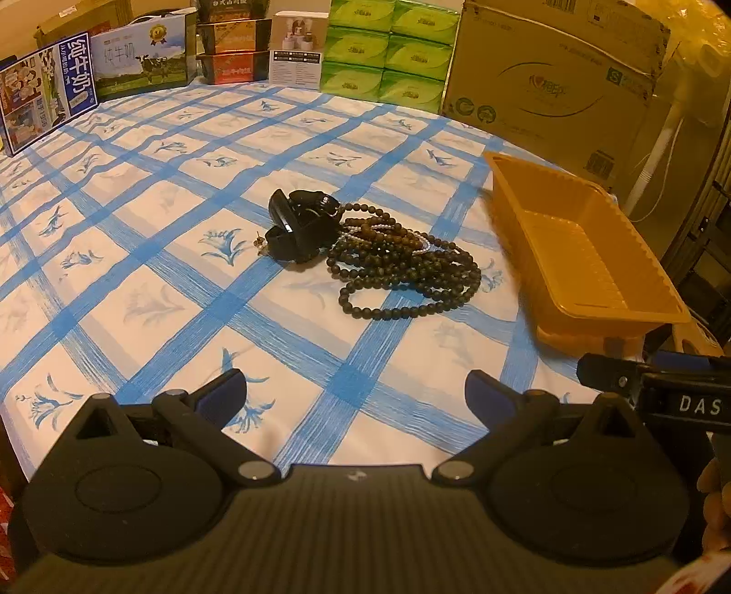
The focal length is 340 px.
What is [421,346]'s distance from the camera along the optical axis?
0.872 ft

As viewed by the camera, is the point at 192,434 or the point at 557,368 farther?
the point at 557,368

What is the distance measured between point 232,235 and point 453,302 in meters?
0.224

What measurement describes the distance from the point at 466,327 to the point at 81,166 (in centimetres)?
61.0

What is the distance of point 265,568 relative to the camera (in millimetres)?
36

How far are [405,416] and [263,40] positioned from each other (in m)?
0.854

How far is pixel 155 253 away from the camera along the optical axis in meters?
0.293

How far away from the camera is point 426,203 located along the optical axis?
1.325 ft

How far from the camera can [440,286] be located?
0.310 meters

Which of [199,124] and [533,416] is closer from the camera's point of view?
[533,416]

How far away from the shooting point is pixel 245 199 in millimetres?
367

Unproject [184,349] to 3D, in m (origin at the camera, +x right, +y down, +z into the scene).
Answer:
(-0.131, 0.047, 0.233)

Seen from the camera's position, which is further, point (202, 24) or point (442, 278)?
point (202, 24)

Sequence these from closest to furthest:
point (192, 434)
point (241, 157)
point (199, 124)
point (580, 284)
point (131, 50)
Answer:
point (192, 434), point (580, 284), point (241, 157), point (199, 124), point (131, 50)

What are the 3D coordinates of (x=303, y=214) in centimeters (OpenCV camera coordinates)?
(-5.0, -6.9, 31.2)

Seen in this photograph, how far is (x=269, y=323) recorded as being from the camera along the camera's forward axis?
0.858ft

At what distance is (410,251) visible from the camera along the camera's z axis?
0.303m

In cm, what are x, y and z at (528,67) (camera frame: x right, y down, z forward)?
(32.8, -42.2, 48.8)

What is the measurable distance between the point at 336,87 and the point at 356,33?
133mm

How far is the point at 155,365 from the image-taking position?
22.0cm

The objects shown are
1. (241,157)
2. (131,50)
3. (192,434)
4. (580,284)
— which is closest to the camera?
(192,434)

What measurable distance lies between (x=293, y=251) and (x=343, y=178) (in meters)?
0.166

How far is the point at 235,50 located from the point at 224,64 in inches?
1.83
